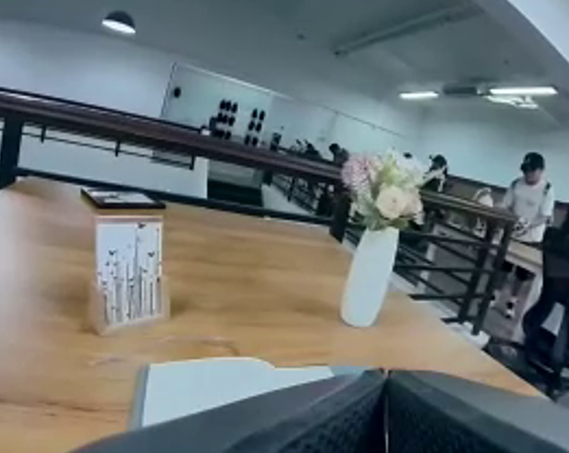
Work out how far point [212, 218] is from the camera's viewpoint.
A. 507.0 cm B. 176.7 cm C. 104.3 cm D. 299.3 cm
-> C. 104.3 cm
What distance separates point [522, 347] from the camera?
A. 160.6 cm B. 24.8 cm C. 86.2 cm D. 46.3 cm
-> A. 160.6 cm
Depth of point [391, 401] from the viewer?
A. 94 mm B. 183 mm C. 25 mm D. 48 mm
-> A. 94 mm
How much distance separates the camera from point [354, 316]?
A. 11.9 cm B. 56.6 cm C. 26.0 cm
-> B. 56.6 cm
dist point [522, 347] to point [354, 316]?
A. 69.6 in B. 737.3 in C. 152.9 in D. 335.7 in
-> A. 69.6 in
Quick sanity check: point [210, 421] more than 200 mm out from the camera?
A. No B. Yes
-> A. No
